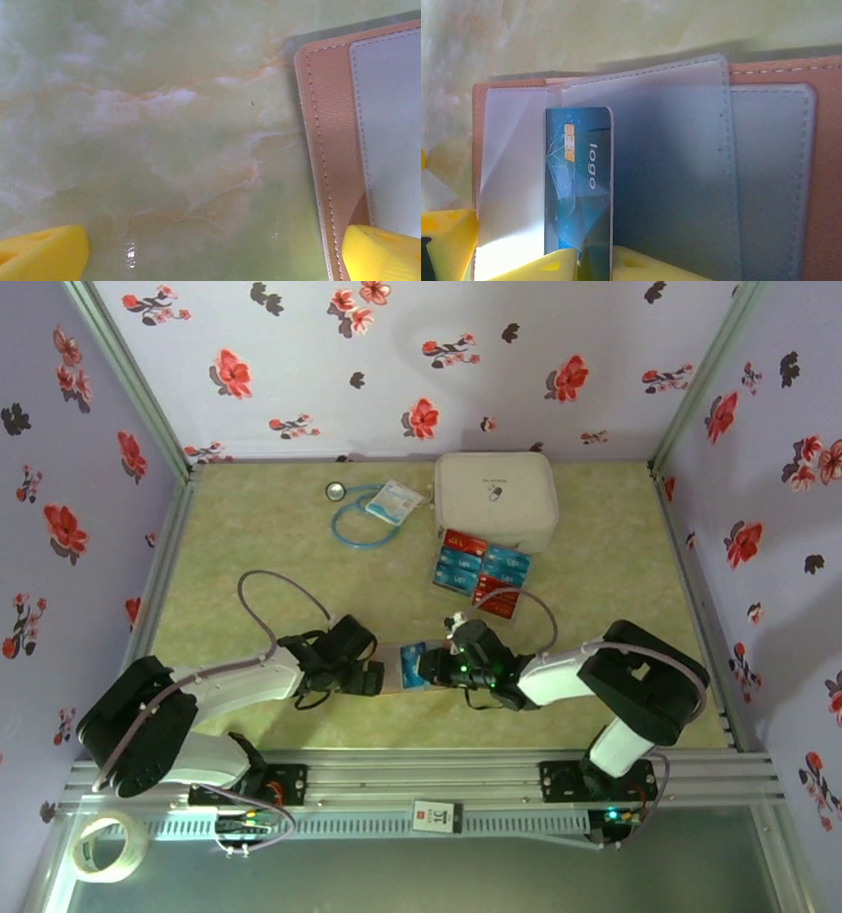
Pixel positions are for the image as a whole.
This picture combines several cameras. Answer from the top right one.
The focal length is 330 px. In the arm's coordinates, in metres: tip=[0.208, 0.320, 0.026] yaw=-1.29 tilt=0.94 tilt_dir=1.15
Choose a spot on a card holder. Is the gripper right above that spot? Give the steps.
Card holder: pixel (826, 210)
Where the gripper would land: (591, 262)
Error right in the image ≈ 0.054 m
Error up in the image ≈ 0.017 m
Image right, in the arm's axes = (cos(yaw), sin(yaw)) = (cos(-1.29), sin(-1.29)) = (0.277, -0.961)
Image up, in the arm's axes = (-sin(yaw), cos(yaw)) = (0.961, 0.277)
Move = error right · image right + error up · image up = 0.054 · (0.277, -0.961) + 0.017 · (0.961, 0.277) = (0.031, -0.047) m
Goal = tip + move = (0.208, 0.320) + (0.031, -0.047) = (0.239, 0.273) m
Distance to move = √(0.031² + (-0.047)²) = 0.056 m
Lined up (within 0.02 m)? 0.056 ≥ 0.02, so no
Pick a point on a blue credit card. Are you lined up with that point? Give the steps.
Blue credit card: pixel (579, 168)
Where the gripper would land: (591, 262)
Error right in the image ≈ -0.001 m
Error up in the image ≈ 0.027 m
Image right, in the arm's axes = (cos(yaw), sin(yaw)) = (cos(-1.29), sin(-1.29)) = (0.277, -0.961)
Image up, in the arm's axes = (-sin(yaw), cos(yaw)) = (0.961, 0.277)
Move = error right · image right + error up · image up = -0.001 · (0.277, -0.961) + 0.027 · (0.961, 0.277) = (0.026, 0.008) m
Goal = tip + move = (0.208, 0.320) + (0.026, 0.008) = (0.234, 0.328) m
Distance to move = √(0.026² + 0.008²) = 0.027 m
Lined up (within 0.02 m)? 0.027 ≥ 0.02, so no
